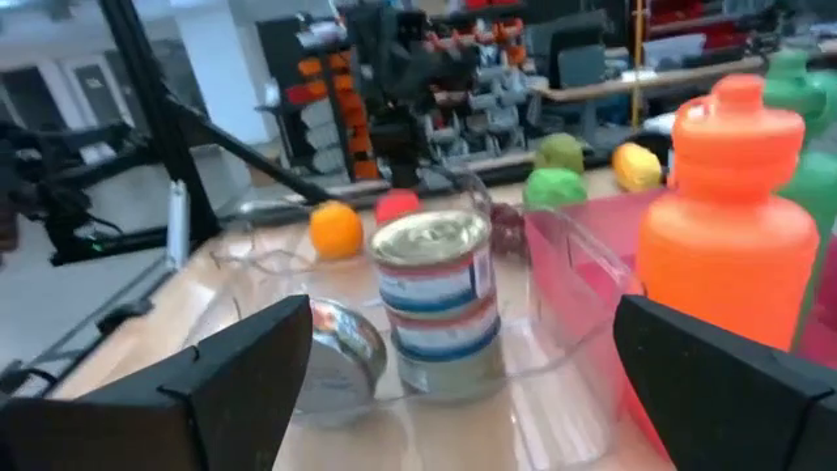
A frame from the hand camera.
A grasp on the orange located at (335,226) requires a jaw opening of about 6.9 centimeters.
The camera is separated from the can located at (428,246) by 27.6 centimeters.
The physical width of the can located at (428,246) comes out to 7.4 centimeters.
